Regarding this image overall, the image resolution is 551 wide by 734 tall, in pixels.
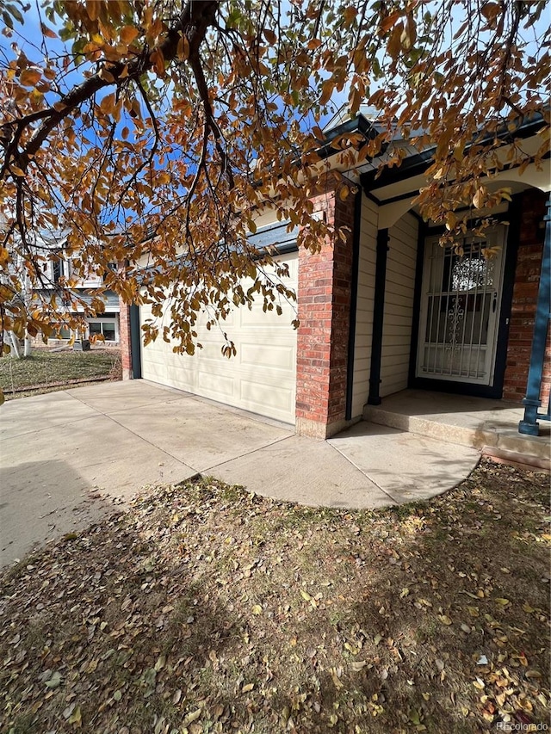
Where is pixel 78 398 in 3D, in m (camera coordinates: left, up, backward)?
(3.65, -0.59, -5.93)

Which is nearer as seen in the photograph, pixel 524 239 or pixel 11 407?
pixel 524 239

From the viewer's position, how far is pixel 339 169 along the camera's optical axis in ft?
11.2

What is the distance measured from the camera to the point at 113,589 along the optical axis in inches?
67.9

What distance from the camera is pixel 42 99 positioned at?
5.25ft

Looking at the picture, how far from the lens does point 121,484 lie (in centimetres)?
281

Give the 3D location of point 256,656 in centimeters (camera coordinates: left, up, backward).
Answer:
(8, -124, -137)

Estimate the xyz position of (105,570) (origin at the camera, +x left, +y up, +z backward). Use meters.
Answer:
(0.99, -1.18, -1.86)

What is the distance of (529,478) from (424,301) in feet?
10.2

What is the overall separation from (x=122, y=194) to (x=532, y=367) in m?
3.89

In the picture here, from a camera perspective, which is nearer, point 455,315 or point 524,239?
point 524,239

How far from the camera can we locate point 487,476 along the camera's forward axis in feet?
9.52

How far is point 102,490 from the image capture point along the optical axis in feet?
8.91

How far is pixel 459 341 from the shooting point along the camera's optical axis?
486cm

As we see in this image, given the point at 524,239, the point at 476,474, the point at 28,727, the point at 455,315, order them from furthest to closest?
the point at 455,315, the point at 524,239, the point at 476,474, the point at 28,727

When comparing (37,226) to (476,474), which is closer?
(37,226)

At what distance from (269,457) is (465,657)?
2184 millimetres

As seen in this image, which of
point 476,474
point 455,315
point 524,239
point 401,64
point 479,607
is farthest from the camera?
point 455,315

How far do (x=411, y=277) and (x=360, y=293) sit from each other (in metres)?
1.69

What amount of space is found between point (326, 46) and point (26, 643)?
3.79m

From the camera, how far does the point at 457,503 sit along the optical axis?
2473 millimetres

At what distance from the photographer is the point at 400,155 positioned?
79.0 inches

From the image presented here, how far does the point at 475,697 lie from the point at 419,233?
5.38m
